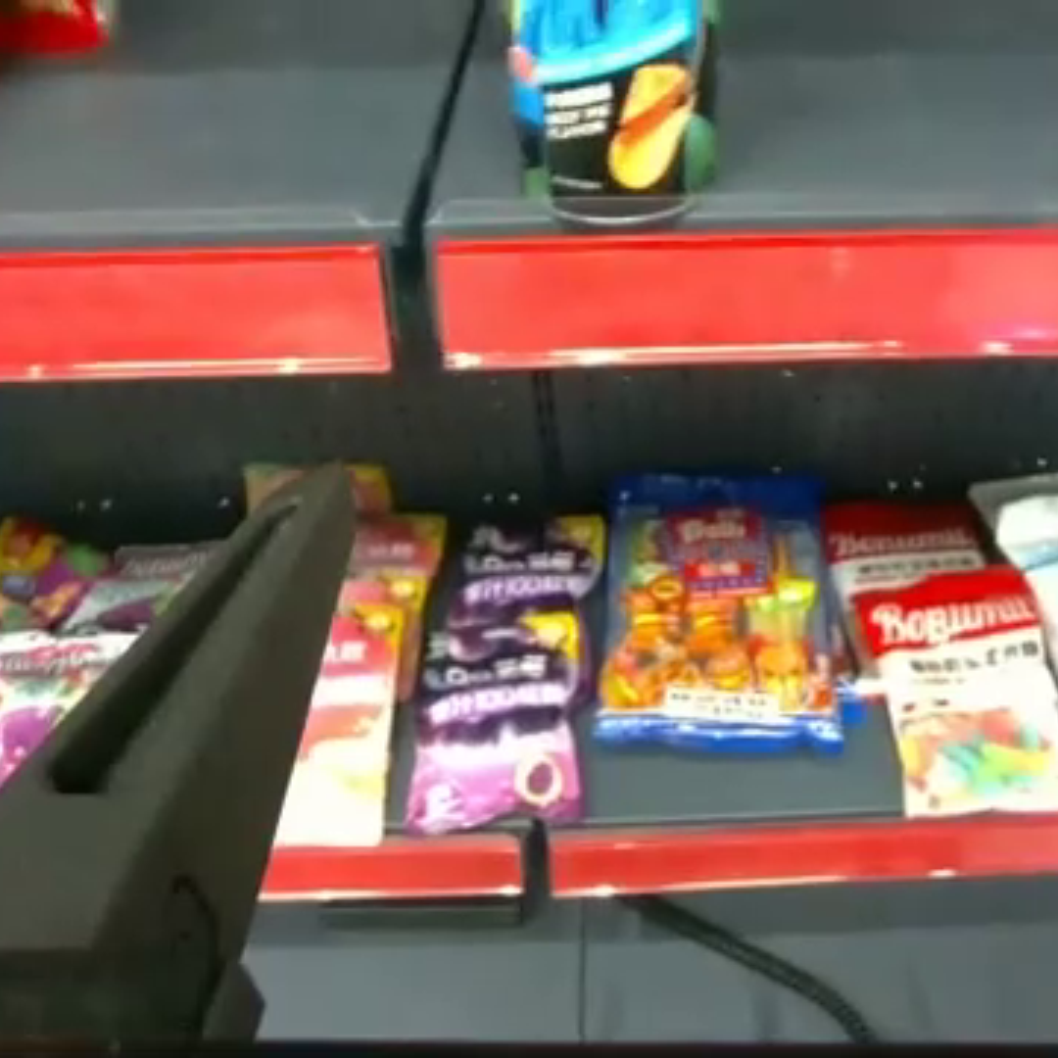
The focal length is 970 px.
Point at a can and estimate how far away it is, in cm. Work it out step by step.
Location: (612, 63)
Opposite edges: (515, 114), (712, 114)
Apparent size = 712 - 515 = 197 px
Physical size ≈ 6.0 cm
Depth = focal length × physical size / apparent size = 970 × 6.0 / 197 = 29.5 cm
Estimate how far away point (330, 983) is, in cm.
91.5
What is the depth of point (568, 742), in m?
0.633
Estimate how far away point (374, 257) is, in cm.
30.8
